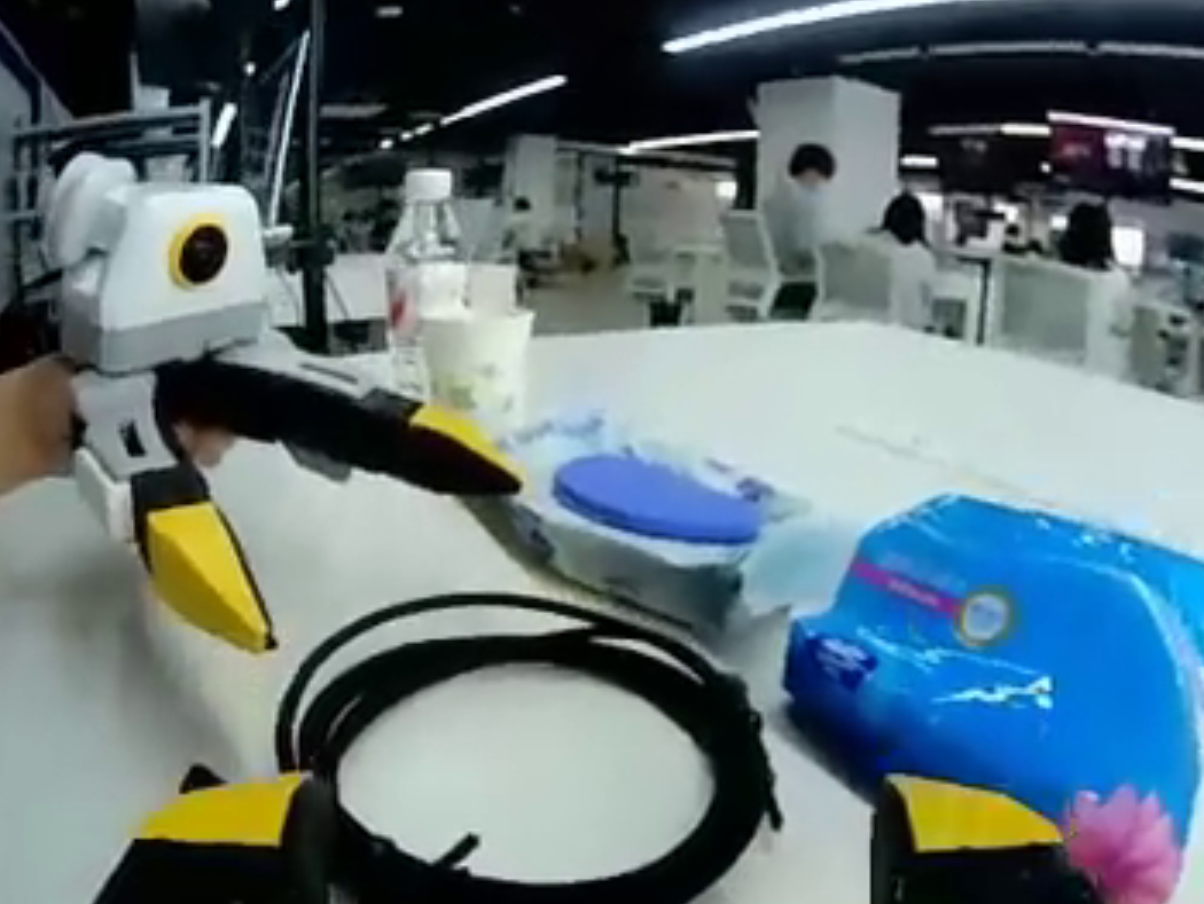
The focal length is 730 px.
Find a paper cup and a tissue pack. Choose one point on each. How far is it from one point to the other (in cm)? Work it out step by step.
Paper cup: pixel (476, 352), depth ≈ 42.9 cm
Tissue pack: pixel (1050, 661), depth ≈ 15.4 cm
Gap in the image plane ≈ 21.7 cm
Depth gap = 42.9 − 15.4 = 27.5 cm
Total distance = √(gap in the image plane² + depth gap²) = √(21.7² + 27.5²) = 35.0 cm
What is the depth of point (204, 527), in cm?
18.5
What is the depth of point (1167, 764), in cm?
11.1
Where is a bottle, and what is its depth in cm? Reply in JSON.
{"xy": [424, 266], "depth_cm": 47.2}
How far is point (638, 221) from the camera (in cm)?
552.0
